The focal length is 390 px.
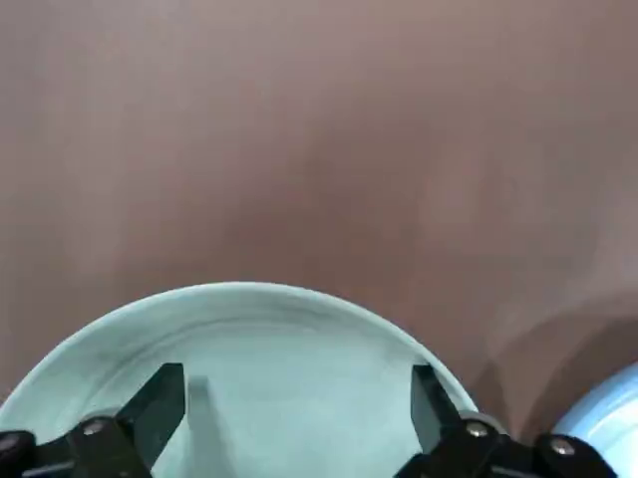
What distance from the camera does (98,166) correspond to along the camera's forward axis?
15.4 cm

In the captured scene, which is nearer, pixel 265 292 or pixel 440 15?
pixel 265 292

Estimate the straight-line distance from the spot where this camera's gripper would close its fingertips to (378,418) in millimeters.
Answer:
37

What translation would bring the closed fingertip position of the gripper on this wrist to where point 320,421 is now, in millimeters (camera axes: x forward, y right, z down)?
(0, 8, 21)

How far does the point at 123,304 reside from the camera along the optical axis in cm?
15.9

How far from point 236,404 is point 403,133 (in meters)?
0.13

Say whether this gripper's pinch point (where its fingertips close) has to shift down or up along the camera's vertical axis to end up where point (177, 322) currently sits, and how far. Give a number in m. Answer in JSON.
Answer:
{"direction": "up", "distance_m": 0.022}

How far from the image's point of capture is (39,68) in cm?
14.9

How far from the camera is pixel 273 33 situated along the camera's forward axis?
15.3 cm

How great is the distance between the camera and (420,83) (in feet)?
0.53

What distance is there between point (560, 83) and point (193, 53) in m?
0.15

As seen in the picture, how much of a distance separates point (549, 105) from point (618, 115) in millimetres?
31

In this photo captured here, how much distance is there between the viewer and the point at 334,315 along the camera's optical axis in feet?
0.47

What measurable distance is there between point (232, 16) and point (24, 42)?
0.263 ft

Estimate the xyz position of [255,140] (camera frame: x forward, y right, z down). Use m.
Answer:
(0.158, -0.027, -0.042)

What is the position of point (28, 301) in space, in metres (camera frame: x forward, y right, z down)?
(0.156, -0.119, 0.023)

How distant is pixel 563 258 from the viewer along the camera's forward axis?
0.557 ft

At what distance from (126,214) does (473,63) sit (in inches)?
6.17

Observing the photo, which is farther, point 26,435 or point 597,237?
point 597,237

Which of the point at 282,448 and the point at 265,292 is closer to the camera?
the point at 265,292

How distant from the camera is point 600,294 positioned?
0.564 ft

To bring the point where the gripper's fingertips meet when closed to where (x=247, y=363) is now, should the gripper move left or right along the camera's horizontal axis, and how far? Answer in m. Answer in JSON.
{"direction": "left", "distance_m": 0.020}

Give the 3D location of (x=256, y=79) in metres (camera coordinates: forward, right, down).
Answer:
(0.155, -0.026, -0.067)

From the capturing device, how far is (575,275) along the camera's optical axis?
0.560 ft

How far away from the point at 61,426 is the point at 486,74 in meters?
0.22

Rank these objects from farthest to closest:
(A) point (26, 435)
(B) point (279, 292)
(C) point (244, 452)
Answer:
(C) point (244, 452) > (B) point (279, 292) > (A) point (26, 435)

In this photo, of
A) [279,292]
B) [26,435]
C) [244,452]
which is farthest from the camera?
[244,452]
